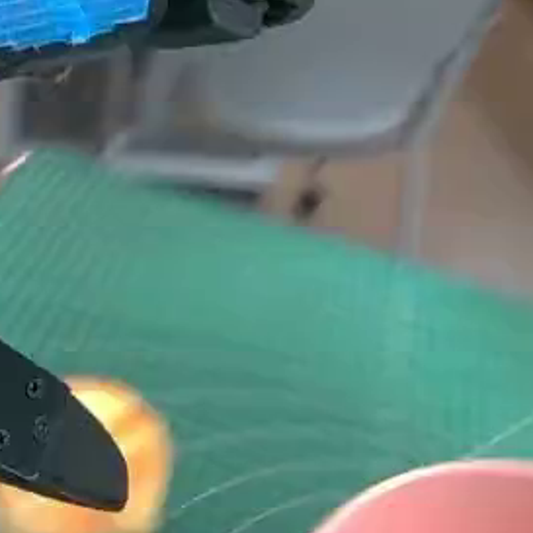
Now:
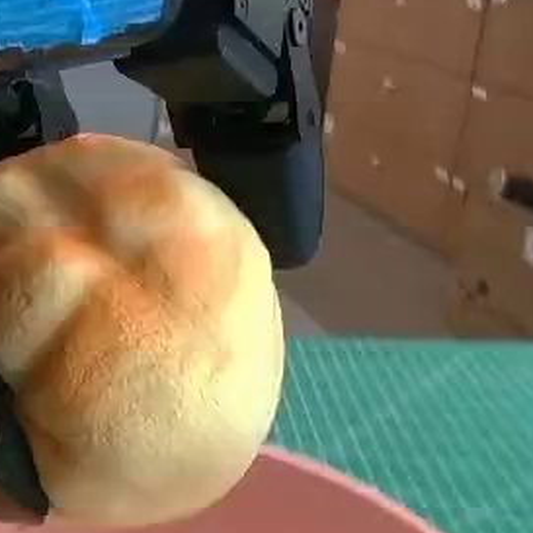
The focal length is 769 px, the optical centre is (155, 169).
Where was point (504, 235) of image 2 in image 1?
out of view
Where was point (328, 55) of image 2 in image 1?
out of view
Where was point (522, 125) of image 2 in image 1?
out of view
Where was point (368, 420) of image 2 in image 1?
out of view
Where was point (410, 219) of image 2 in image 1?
out of view
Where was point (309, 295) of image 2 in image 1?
out of view
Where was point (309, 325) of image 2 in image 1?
out of view
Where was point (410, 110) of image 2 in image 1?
out of view
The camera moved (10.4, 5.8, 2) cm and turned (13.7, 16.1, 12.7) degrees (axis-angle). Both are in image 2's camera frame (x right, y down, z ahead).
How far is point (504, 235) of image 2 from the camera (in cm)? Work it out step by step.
Same point in image 1: out of view, so can't triangulate
Depth ≈ 168.4 cm
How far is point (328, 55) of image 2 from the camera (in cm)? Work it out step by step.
Same point in image 1: out of view, so can't triangulate
Depth ≈ 265.1 cm
